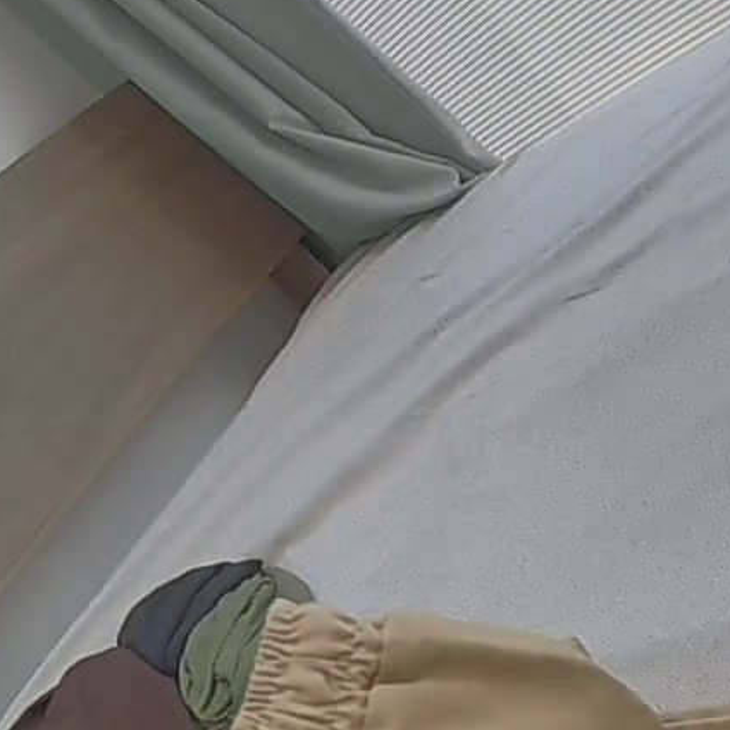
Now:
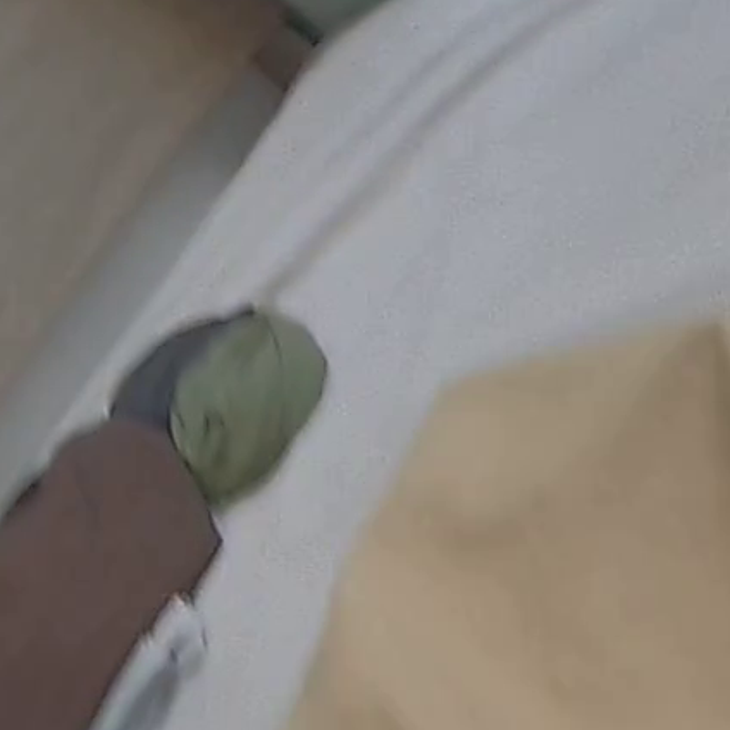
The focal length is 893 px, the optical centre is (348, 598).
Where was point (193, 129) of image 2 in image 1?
[212, 342]
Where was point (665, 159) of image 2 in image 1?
[643, 496]
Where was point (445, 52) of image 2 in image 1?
[451, 315]
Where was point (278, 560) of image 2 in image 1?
out of view
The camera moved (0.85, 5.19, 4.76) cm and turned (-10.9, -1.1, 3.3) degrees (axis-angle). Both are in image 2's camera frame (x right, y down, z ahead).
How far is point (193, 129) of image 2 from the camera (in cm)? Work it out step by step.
Same point in image 1: (212, 342)
Lens distortion: too large to triangulate
Depth ≈ 116.2 cm
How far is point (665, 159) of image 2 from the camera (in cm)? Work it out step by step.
Same point in image 1: (643, 496)
Lens distortion: too large to triangulate
Depth ≈ 34.1 cm
